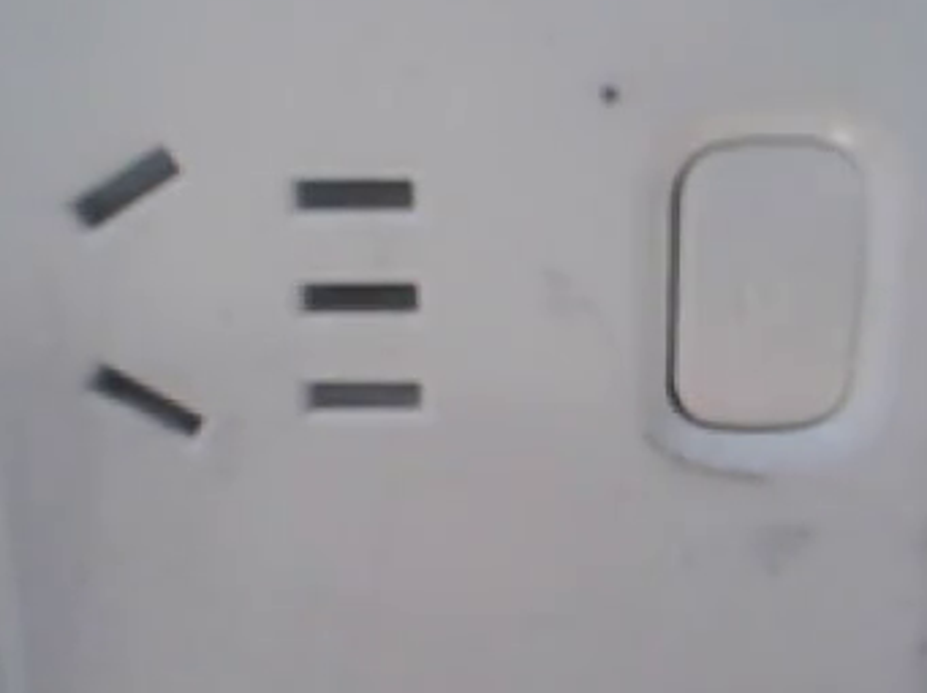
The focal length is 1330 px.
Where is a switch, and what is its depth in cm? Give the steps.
Position in the image: (767, 210)
Endpoints: (769, 139), (769, 428)
Apparent span = 428 - 139 = 289 px
Real span ≈ 1.4 cm
Distance = focal length · real span / apparent span = 1330 · 1.4 / 289 = 6.4 cm
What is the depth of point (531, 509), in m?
0.07
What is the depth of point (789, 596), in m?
0.07
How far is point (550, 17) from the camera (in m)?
0.07
